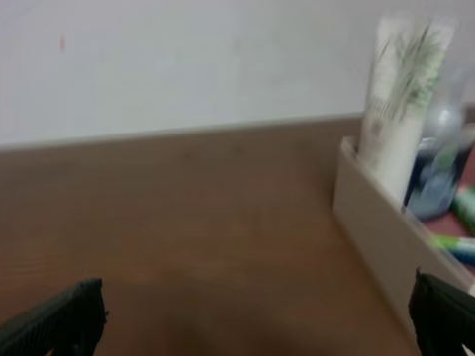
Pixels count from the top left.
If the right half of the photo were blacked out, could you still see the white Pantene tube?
no
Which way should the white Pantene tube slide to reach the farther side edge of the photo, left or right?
left
